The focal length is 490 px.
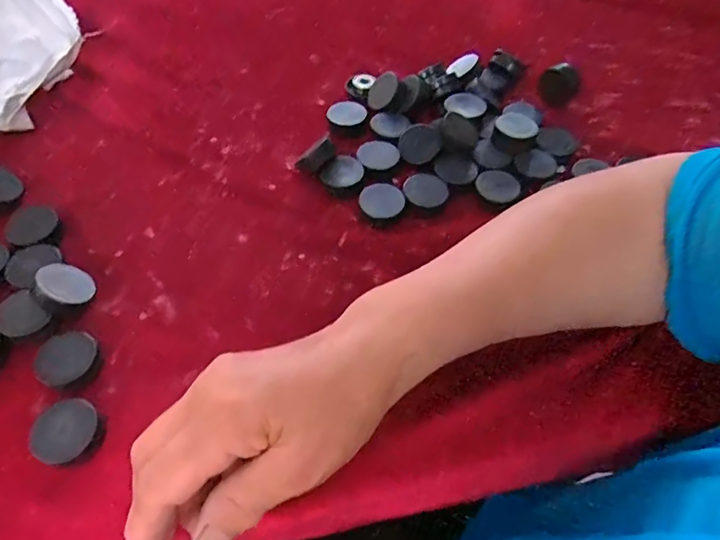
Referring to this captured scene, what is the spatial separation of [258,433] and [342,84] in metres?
0.329

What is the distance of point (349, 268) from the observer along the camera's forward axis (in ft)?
1.096

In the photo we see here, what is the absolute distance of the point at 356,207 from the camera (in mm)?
349

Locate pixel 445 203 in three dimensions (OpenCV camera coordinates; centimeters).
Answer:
(6.2, -4.8, 35.4)

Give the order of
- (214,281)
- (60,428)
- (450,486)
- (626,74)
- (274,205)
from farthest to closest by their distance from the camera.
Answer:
(626,74) → (274,205) → (214,281) → (450,486) → (60,428)

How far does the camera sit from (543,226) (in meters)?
0.298

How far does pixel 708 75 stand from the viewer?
38.2 centimetres

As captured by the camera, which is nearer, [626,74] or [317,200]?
[317,200]

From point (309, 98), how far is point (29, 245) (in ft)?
0.804

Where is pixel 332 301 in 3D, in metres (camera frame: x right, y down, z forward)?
(-0.018, 0.020, 0.323)

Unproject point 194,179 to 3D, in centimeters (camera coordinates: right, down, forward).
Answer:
(-12.8, -7.0, 38.0)

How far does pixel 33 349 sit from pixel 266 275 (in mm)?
141

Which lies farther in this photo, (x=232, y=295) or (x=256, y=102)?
(x=256, y=102)

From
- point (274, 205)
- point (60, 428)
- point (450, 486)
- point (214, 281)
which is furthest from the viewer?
point (274, 205)

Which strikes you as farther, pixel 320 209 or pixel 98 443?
pixel 320 209

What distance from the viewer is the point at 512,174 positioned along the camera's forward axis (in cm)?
37.3

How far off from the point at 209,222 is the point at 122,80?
20.4 centimetres

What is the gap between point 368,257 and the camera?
0.337 m

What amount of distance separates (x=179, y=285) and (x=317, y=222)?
0.102m

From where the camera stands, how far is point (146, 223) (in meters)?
0.352

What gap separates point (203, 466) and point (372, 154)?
0.844 feet

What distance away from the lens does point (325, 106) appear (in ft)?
1.399

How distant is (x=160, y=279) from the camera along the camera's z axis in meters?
0.324
